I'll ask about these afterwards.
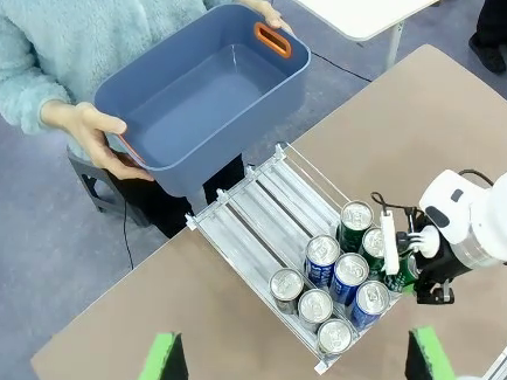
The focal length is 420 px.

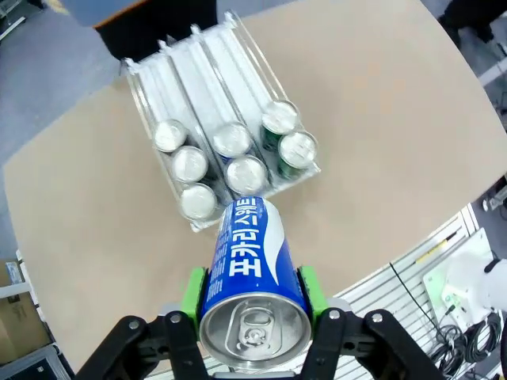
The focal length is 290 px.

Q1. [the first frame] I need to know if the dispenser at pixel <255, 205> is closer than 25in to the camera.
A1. no

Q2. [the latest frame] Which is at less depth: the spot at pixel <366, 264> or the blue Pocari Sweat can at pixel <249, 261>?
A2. the blue Pocari Sweat can at pixel <249, 261>

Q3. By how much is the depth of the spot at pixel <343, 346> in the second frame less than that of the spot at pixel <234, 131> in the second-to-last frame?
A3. 18.4in

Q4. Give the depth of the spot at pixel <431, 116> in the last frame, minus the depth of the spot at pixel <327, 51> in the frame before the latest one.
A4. -66.5in

